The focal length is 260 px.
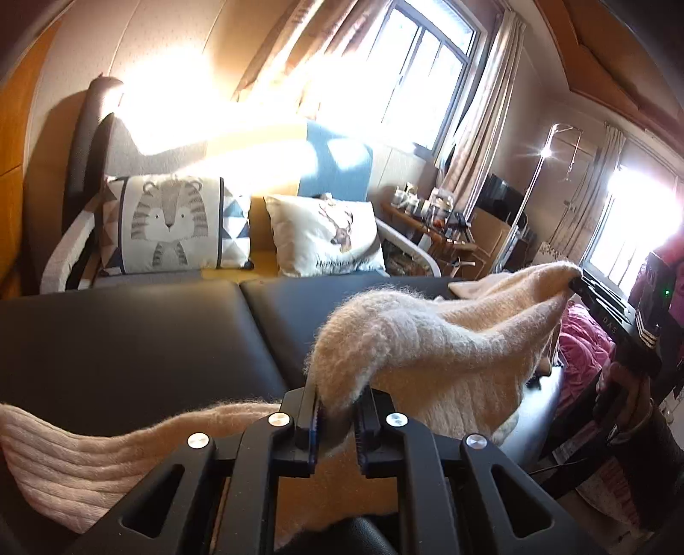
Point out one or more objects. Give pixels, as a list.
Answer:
- cream sweater (436, 342)

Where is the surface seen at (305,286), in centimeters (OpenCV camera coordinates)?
(-6.2, -2.4, 52.1)

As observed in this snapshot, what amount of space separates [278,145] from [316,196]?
0.27 metres

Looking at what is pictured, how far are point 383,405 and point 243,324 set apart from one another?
0.33m

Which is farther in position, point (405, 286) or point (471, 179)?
point (471, 179)

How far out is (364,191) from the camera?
1.16 m

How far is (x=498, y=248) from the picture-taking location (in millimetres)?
2032

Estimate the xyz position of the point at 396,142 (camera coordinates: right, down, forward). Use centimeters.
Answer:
(37.8, -99.5, 143.6)

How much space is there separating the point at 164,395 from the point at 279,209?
0.76 meters

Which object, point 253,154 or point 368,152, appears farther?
point 368,152

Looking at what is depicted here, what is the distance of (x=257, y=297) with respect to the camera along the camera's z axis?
17.50 inches

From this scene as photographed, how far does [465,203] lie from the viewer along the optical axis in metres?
1.69

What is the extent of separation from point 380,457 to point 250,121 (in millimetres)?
1022

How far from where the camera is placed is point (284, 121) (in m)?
0.82

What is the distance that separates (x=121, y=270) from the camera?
1.920ft

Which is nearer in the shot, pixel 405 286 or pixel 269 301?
pixel 269 301

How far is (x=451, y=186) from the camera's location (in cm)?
166.4

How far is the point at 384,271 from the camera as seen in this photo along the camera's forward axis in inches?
47.34
